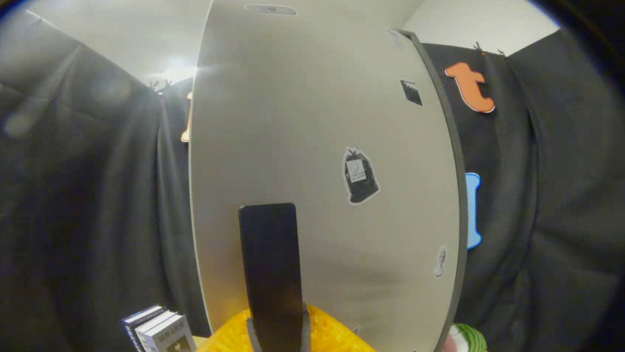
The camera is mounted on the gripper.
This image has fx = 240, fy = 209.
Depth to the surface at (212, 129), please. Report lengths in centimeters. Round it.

I'd estimate 15 cm.

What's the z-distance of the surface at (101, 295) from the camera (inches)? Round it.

Close to 18 in.

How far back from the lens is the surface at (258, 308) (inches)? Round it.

4 in from the camera.

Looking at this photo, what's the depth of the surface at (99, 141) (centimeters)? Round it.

62 cm.

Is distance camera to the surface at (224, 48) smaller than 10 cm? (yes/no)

No

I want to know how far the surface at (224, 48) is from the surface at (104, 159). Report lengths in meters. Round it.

Roughly 0.83 m.

